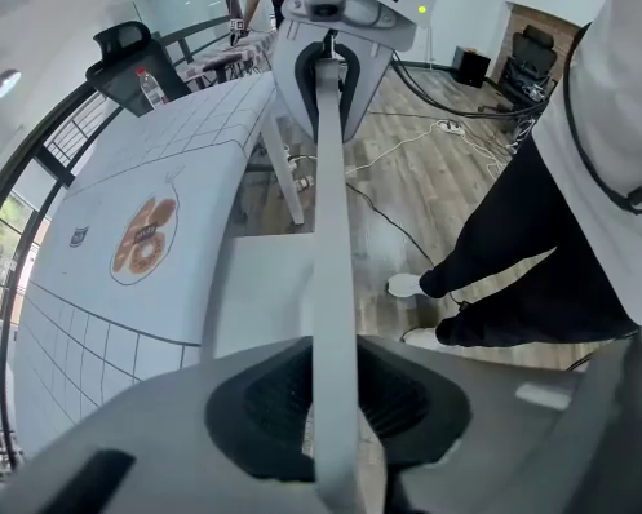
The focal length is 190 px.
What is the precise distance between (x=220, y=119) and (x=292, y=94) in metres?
0.30

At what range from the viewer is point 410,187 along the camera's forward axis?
45.03 inches

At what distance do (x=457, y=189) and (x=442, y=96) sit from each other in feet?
5.30

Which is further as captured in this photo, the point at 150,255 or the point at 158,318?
the point at 150,255

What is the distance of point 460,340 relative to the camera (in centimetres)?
58.0

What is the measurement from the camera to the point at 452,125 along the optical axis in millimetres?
1328

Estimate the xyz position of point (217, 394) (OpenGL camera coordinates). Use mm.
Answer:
(-33, -45, -52)

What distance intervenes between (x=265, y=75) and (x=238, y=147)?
362 mm

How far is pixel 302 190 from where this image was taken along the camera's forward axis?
1211 millimetres

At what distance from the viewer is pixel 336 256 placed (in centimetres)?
10.5

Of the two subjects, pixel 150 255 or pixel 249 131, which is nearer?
pixel 150 255

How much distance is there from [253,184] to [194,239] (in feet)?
3.99

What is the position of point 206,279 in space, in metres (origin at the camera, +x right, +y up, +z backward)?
(-0.135, -0.028, -0.212)

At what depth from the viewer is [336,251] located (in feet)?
0.35

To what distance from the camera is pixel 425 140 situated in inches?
52.08

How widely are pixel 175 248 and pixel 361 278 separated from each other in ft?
2.78

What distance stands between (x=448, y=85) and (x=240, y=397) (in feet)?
11.07

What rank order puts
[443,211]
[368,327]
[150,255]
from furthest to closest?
[443,211], [368,327], [150,255]

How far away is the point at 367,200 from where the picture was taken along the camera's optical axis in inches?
44.71

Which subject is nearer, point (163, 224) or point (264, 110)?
point (163, 224)

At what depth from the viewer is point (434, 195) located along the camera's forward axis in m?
1.10

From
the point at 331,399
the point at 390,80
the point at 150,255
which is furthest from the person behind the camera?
the point at 390,80

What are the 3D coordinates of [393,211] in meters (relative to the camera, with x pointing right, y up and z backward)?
(0.427, 0.269, -1.089)
